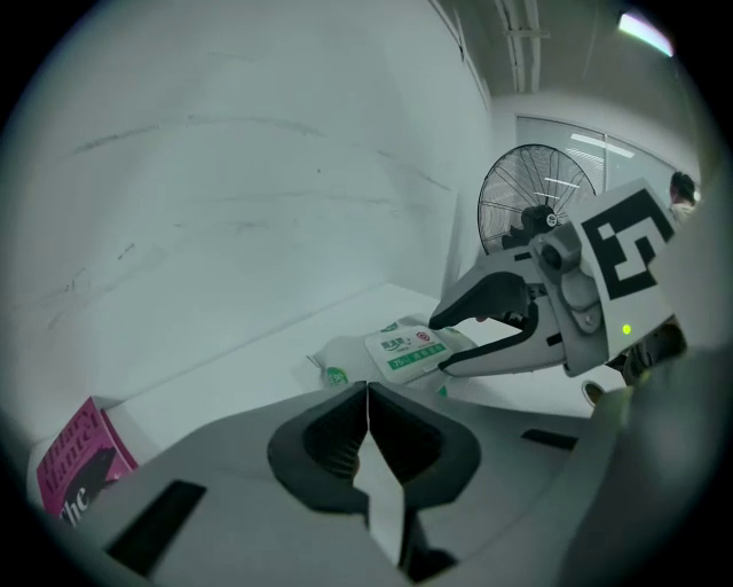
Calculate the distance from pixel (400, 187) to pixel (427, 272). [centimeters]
around 40.2 centimeters
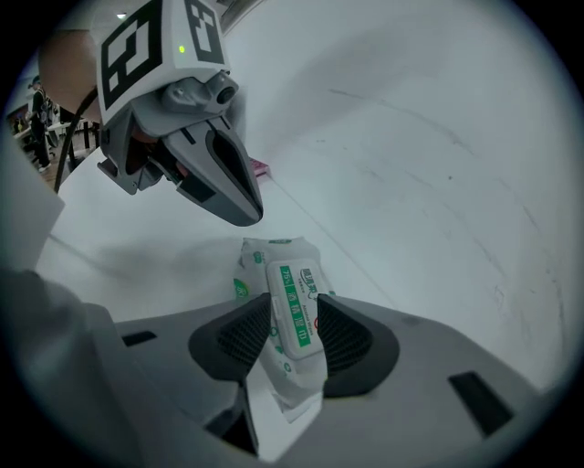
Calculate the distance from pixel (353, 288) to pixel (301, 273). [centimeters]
around 15.0 centimeters
